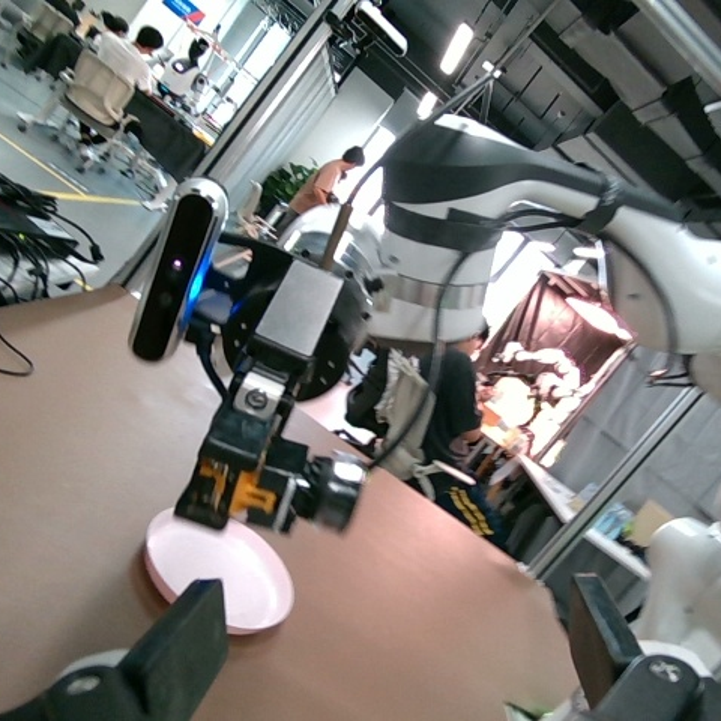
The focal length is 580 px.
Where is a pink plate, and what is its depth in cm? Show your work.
Pixel: (185, 552)
Endpoints: (148, 531), (291, 608)
Size in the image = sqrt((291 - 148)^2 + (608 - 531)^2) = 162 px
Physical size: about 18.8 cm
Distance from the camera = focal length * physical size / size in the image = 580 * 18.8 / 162 = 67.3 cm
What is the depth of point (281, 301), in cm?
34.0
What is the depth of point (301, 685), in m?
0.630
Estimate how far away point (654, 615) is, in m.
0.807
